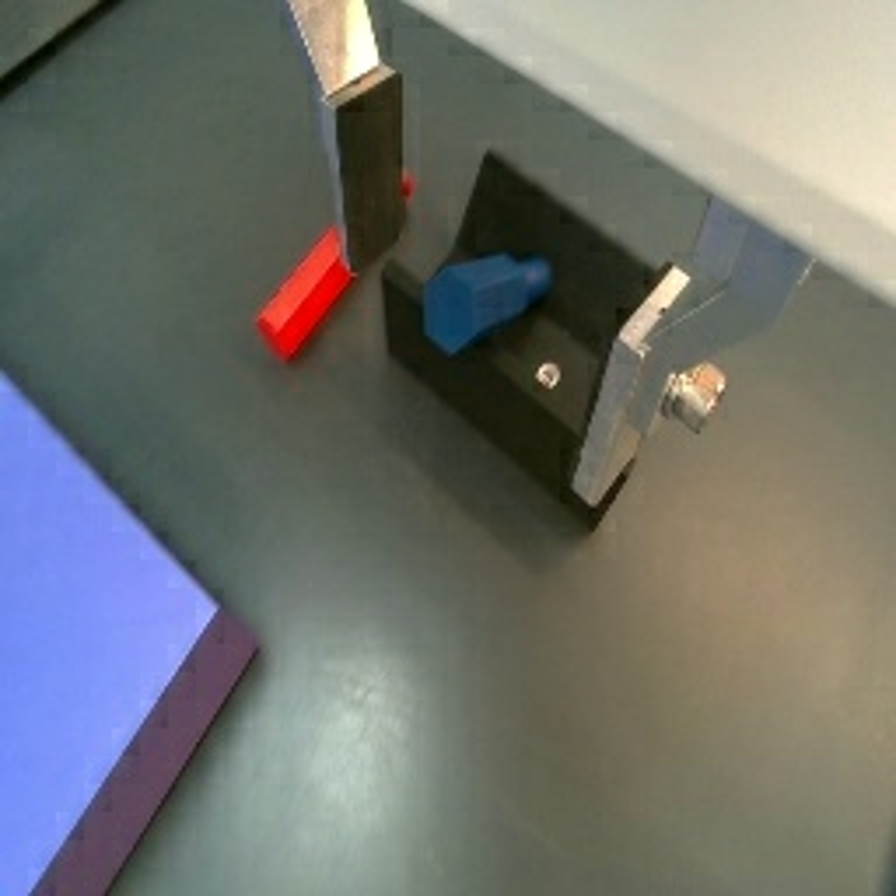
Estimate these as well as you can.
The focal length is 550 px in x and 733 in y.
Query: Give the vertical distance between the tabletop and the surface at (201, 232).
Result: 0.0 cm.
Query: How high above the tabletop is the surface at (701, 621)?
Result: 0.0 cm.
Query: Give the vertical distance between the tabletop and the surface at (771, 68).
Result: 19.5 cm.
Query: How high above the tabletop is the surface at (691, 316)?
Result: 15.7 cm.
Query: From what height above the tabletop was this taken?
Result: 23.5 cm.
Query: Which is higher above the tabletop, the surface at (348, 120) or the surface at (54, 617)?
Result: The surface at (348, 120).
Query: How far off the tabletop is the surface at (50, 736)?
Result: 5.4 cm.
